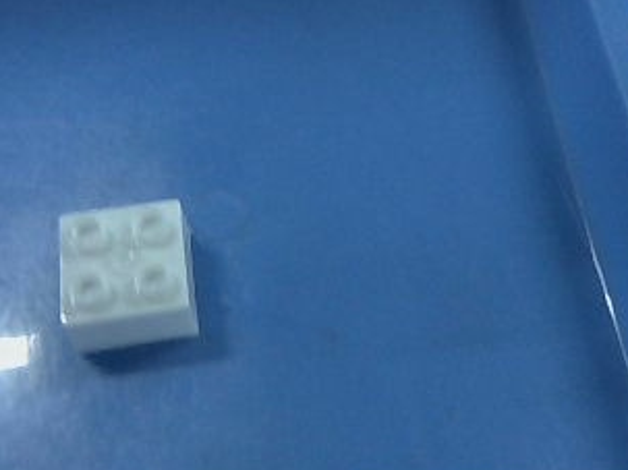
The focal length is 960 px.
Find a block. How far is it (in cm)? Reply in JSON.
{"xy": [125, 257], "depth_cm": 25.4}
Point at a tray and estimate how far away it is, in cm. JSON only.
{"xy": [347, 30], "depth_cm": 32.3}
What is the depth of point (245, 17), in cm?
32.2
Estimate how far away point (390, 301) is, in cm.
27.5
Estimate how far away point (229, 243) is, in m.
0.280
